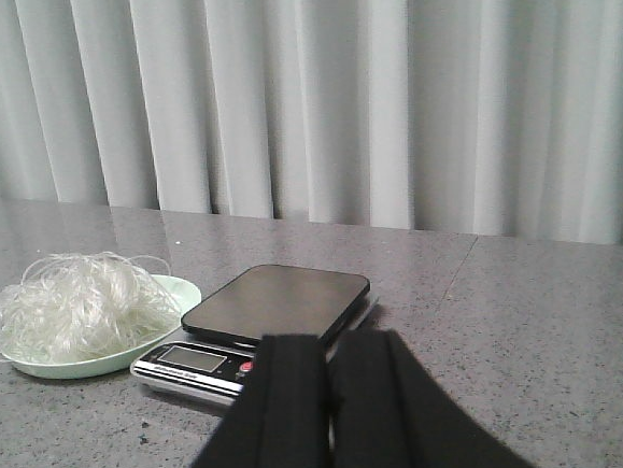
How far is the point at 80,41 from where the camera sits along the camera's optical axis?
923mm

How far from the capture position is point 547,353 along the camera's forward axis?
17.39 inches

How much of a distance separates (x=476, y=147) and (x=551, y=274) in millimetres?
208

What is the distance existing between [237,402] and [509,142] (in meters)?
0.68

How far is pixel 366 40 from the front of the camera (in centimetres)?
73.8

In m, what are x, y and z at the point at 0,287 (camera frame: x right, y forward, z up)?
(-0.386, 0.670, -0.067)

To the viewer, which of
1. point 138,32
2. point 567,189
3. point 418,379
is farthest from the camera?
point 138,32

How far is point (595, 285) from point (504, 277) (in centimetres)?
8.9

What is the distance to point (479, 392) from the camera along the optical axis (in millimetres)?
398

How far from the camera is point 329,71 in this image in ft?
2.50

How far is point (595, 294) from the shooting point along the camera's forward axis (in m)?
0.54

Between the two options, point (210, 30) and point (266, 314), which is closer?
point (266, 314)

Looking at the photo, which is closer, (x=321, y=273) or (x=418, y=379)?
(x=418, y=379)

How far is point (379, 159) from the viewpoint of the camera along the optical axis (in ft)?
2.53

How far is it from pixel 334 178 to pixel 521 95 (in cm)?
28.7

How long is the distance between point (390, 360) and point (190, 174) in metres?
0.87

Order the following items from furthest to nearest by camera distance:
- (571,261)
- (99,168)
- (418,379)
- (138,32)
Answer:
(99,168)
(138,32)
(571,261)
(418,379)

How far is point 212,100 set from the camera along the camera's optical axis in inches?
35.33

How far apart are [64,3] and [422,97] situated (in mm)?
675

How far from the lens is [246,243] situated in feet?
2.49

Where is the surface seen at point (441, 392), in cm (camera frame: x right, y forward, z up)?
(2.1, 8.5, -2.5)

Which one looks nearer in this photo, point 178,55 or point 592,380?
point 592,380

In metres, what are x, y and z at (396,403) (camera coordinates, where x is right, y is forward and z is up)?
(0.014, 0.085, -0.027)
